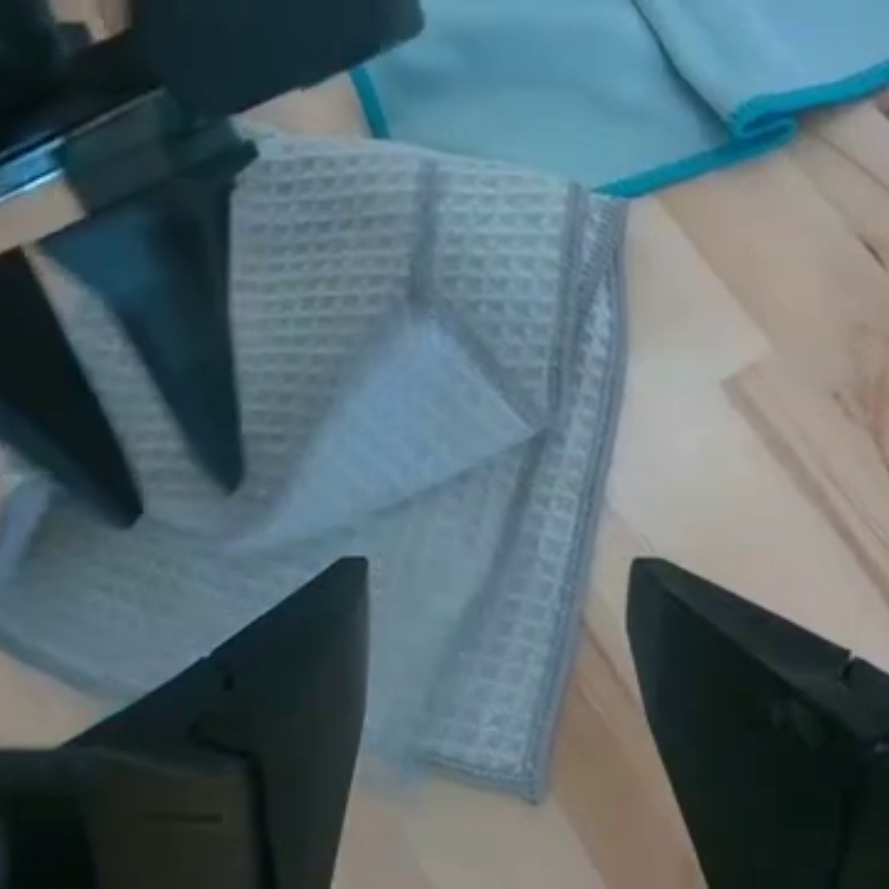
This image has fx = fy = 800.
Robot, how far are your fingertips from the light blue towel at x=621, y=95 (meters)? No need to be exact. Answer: Approx. 0.23m.
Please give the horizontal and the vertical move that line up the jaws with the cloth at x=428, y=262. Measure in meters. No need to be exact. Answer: Left by 0.01m, up by 0.02m.
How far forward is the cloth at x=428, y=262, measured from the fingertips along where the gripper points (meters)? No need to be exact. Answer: Approx. 0.17m.
